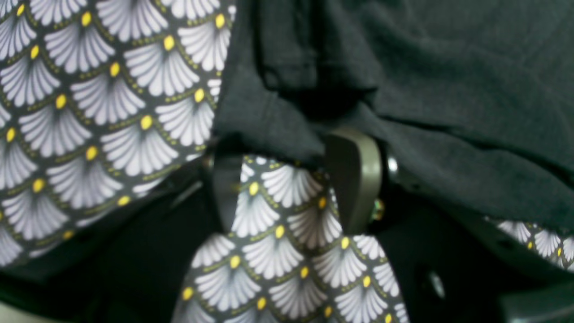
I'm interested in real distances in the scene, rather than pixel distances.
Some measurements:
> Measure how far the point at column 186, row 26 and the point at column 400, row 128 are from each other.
About 125 mm apart.
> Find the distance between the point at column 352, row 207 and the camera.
That's 89 mm.
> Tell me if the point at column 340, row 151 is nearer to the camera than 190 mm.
Yes.
